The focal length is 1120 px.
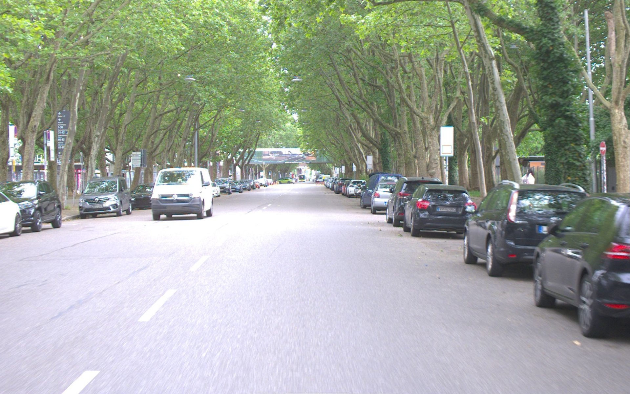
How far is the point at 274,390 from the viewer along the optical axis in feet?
26.6

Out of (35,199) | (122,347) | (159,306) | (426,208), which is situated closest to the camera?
(122,347)

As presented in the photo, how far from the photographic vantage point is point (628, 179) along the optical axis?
4763 centimetres

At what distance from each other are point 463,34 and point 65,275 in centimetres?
3352

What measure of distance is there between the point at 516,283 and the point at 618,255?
6304 mm

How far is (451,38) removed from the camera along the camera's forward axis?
48.6 meters

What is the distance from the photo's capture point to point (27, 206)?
31.7m

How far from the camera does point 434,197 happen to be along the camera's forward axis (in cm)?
2975

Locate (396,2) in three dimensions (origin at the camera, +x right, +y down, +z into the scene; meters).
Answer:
(2.56, -5.81, 34.51)

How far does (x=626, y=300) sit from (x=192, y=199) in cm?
3187

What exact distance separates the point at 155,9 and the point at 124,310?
40.0 metres

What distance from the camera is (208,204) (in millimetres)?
41634

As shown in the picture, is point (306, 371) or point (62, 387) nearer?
point (62, 387)

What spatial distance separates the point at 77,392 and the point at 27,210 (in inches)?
971

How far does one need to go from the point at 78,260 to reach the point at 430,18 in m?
23.0

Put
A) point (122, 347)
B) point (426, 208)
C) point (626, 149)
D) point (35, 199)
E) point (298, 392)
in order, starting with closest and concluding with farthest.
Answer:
point (298, 392) < point (122, 347) < point (426, 208) < point (35, 199) < point (626, 149)

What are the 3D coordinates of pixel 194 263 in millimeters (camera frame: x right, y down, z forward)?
(-1999, 1182, 18999)

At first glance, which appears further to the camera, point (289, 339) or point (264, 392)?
point (289, 339)

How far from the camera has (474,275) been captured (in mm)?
18017

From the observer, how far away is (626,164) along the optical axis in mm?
47617

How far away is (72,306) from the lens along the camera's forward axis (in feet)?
42.9

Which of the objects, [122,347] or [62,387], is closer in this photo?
[62,387]

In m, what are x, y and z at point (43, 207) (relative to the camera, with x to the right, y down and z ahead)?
(-8.16, 0.42, 34.01)
